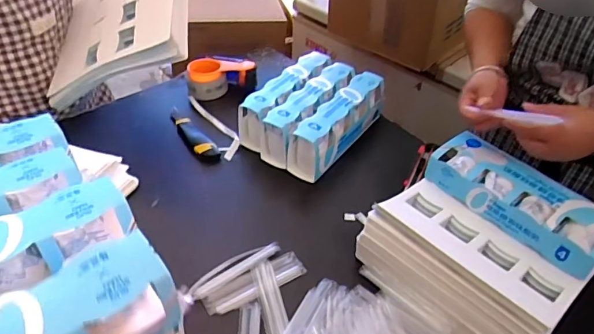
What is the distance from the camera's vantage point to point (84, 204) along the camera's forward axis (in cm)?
40.5

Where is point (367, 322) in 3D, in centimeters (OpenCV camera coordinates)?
(9.5, 20.7, 61.7)

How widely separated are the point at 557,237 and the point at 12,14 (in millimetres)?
944

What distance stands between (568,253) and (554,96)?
0.257 meters

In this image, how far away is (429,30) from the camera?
106.4 centimetres

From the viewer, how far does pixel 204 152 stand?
88.9 centimetres

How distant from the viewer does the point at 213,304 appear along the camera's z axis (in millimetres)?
659

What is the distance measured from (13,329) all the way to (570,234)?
661 millimetres

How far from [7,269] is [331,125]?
572 millimetres

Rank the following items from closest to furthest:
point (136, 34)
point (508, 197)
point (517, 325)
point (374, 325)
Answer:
point (517, 325) → point (374, 325) → point (508, 197) → point (136, 34)

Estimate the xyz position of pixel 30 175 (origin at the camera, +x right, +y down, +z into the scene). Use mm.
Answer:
(-248, 8, 431)

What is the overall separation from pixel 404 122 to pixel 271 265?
762 mm

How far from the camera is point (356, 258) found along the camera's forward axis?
0.727 m

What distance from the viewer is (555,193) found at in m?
0.675

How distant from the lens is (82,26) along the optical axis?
37.39 inches

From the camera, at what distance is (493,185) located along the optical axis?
700 millimetres

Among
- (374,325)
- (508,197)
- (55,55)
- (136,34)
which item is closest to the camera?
(374,325)

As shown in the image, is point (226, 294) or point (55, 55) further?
point (55, 55)

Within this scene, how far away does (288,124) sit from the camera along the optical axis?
828mm

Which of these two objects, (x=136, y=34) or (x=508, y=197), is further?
(x=136, y=34)

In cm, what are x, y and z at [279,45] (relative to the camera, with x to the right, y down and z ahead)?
(-4.8, -32.9, 125.5)

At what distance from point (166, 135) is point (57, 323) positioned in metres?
0.666

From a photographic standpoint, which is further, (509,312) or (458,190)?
(458,190)
